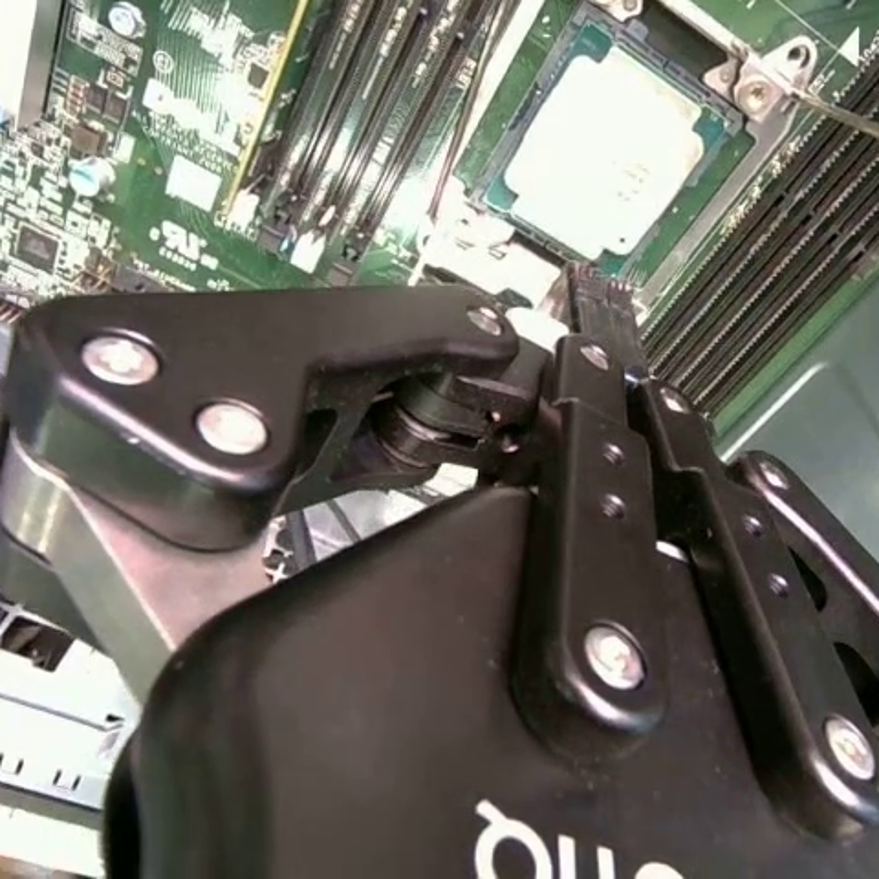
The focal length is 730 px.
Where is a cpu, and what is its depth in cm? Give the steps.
Location: (608, 156)
Opposite edges: (553, 234), (656, 79)
Size in pixels = √((656 - 553)² + (234 - 79)²) = 186 px
True size ≈ 4.8 cm
Depth = focal length · true size / size in pixels = 730 · 4.8 / 186 = 18.8 cm
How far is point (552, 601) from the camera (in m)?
0.071
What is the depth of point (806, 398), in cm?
23.1
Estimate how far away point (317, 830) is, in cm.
5.0
